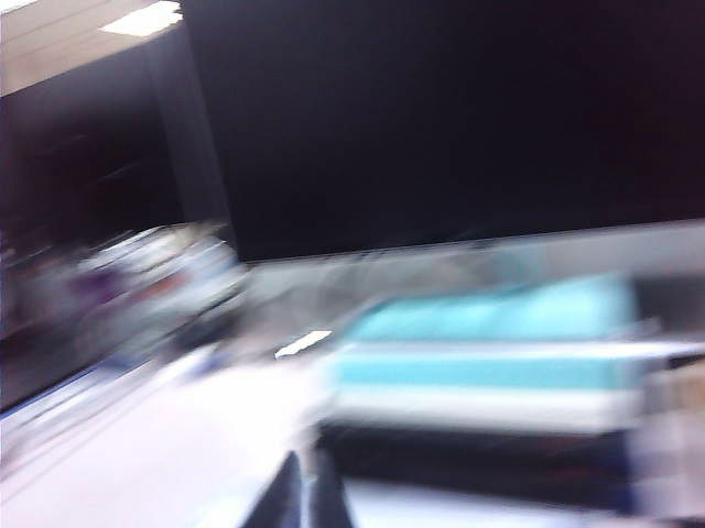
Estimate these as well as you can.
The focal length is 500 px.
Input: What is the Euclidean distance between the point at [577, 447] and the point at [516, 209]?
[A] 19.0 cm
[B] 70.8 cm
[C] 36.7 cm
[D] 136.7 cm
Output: A
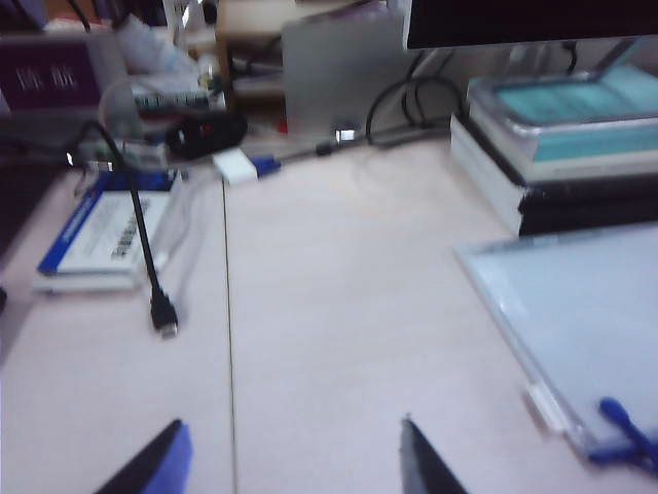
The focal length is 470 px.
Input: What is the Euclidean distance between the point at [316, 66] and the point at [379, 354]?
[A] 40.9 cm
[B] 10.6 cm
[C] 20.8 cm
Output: A
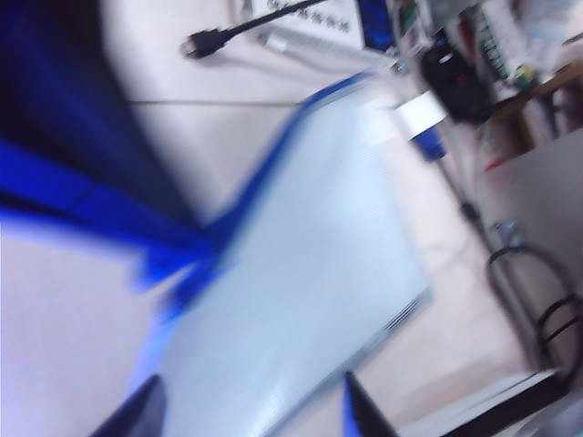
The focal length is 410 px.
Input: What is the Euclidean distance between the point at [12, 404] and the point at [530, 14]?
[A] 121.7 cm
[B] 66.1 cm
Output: B
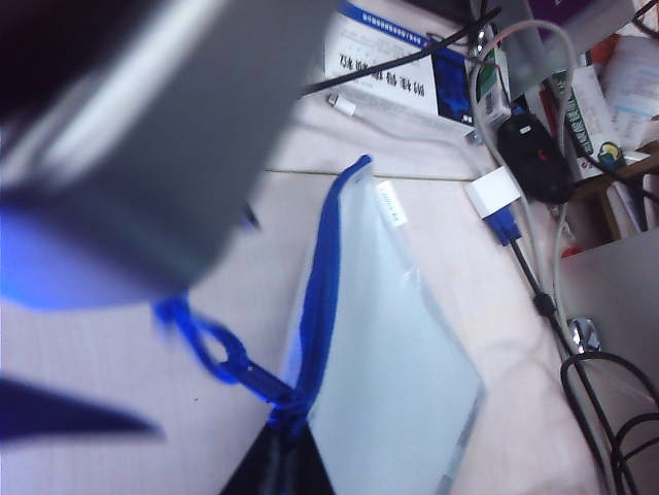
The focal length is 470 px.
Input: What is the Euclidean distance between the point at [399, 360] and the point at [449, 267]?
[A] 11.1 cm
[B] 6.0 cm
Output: A
